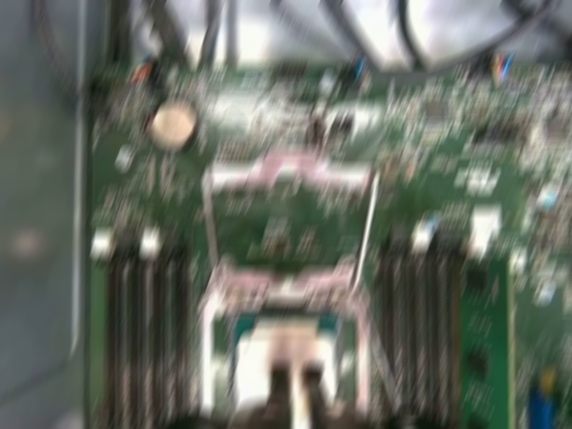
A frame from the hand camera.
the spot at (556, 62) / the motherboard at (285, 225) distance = 15.9 centimeters
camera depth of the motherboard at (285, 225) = 18.5 centimeters
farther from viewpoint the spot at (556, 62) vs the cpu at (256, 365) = The spot at (556, 62)
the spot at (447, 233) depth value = 17.5 centimeters
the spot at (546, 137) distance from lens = 19.4 centimeters
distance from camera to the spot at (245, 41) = 20.6 centimeters
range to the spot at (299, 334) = 16.3 centimeters
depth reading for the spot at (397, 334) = 18.1 centimeters
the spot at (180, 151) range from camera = 18.6 centimeters
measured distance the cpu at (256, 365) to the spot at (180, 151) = 10.1 centimeters
